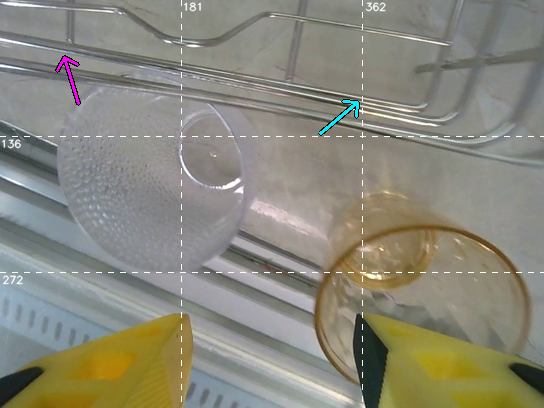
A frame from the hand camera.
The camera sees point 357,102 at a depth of 17.5 cm.
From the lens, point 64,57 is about 19.1 cm away.
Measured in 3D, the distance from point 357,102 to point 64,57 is 16.8 cm.
